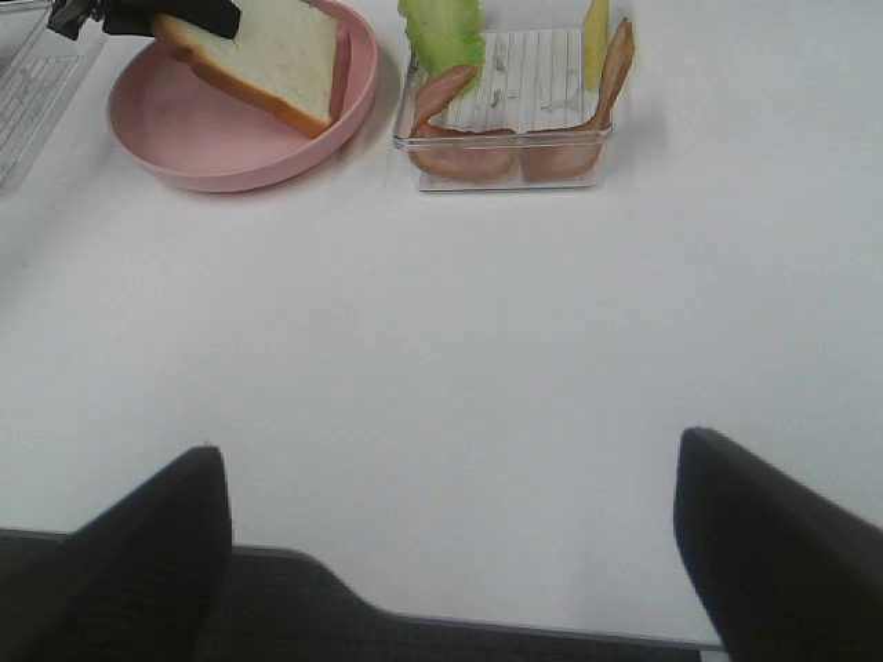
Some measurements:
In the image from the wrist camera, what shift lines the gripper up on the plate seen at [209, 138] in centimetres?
Adjust 16.1 cm to the left and 0.6 cm up.
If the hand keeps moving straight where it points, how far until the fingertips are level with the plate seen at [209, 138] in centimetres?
41.9 cm more.
